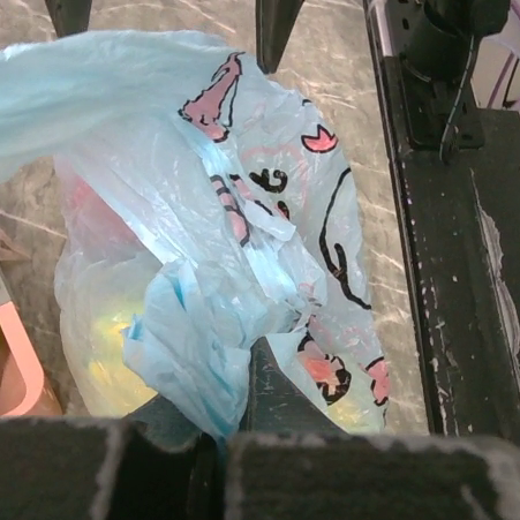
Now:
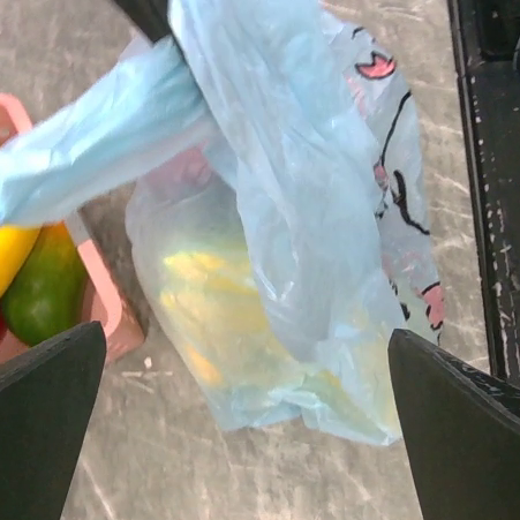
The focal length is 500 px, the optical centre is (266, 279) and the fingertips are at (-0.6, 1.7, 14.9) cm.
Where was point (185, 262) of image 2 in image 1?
[120, 333]
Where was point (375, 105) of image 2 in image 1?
[315, 178]
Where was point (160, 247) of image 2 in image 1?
[94, 313]
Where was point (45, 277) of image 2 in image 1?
out of view
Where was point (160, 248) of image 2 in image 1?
[94, 314]
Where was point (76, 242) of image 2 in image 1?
out of view
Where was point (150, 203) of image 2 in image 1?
[83, 263]
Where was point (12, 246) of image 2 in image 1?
out of view
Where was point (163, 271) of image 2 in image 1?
[94, 341]
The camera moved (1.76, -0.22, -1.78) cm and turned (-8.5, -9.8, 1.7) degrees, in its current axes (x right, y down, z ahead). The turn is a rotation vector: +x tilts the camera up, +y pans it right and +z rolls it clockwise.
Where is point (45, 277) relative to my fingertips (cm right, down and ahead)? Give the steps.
Same point in image 1: out of view, so can't triangulate
Depth by eye ≈ 35.7 cm
Right of the camera = (x - centre x) * depth / focal length = (45 - 266) * 35.7 / 500 = -15.8 cm
Down from the camera = (y - centre y) * depth / focal length = (277 - 279) * 35.7 / 500 = -0.1 cm
Offset = (right, down, depth) - fingertips = (-15.8, -0.1, 35.7) - (-0.6, 1.7, 14.9) = (-15.2, -1.8, 20.8) cm
Between the fingers? no
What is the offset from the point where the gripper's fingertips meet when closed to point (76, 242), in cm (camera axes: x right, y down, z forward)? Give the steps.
Same point in image 1: out of view, so can't triangulate
Depth by eye ≈ 32.7 cm
Right of the camera = (x - centre x) * depth / focal length = (76 - 266) * 32.7 / 500 = -12.4 cm
Down from the camera = (y - centre y) * depth / focal length = (242 - 279) * 32.7 / 500 = -2.4 cm
Offset = (right, down, depth) - fingertips = (-12.4, -2.4, 32.7) - (-0.6, 1.7, 14.9) = (-11.8, -4.1, 17.8) cm
Between the fingers? no
